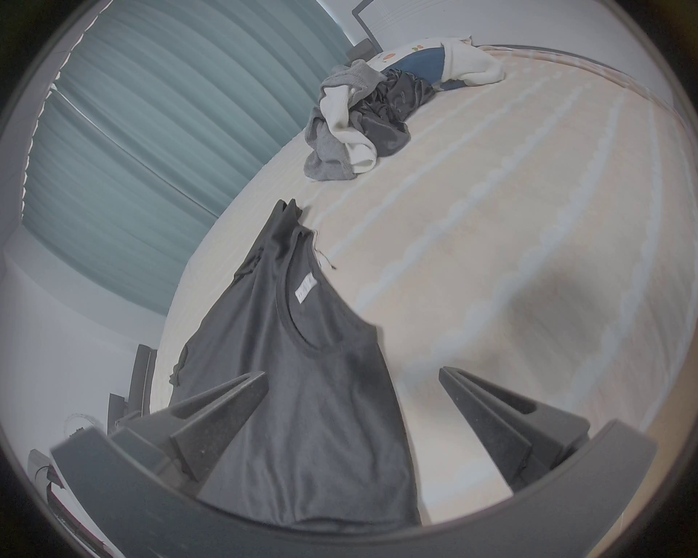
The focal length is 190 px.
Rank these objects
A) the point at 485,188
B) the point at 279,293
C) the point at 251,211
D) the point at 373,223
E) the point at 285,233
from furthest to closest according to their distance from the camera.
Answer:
the point at 251,211 > the point at 285,233 > the point at 279,293 > the point at 373,223 > the point at 485,188

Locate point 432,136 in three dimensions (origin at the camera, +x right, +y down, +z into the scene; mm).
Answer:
(120, -205, 217)

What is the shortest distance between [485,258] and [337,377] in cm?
14.6

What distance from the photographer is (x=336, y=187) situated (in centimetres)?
28.8

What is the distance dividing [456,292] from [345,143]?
0.265 meters

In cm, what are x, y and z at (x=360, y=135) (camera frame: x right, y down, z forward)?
(1.7, -21.4, 24.0)

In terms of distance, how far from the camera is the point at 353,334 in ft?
0.503

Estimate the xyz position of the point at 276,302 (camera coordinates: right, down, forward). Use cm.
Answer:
(-8.7, 2.8, 22.2)

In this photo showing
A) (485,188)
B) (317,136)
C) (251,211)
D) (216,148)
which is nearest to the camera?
(485,188)

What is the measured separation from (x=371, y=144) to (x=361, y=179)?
5.9 centimetres

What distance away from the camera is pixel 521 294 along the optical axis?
0.096 metres

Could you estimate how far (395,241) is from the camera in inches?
6.82

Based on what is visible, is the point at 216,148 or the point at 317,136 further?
the point at 216,148

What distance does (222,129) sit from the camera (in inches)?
37.30

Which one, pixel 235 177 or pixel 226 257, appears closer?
pixel 226 257

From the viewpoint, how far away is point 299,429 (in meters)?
0.136

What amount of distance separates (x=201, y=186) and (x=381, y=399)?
1.770 meters

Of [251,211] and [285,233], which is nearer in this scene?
[285,233]

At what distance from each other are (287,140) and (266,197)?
3.432 feet

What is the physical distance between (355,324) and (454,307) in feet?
0.263

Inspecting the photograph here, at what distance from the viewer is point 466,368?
99 mm

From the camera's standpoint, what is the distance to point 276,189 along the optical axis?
493 mm

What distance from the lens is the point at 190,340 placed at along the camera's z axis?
38.0 centimetres
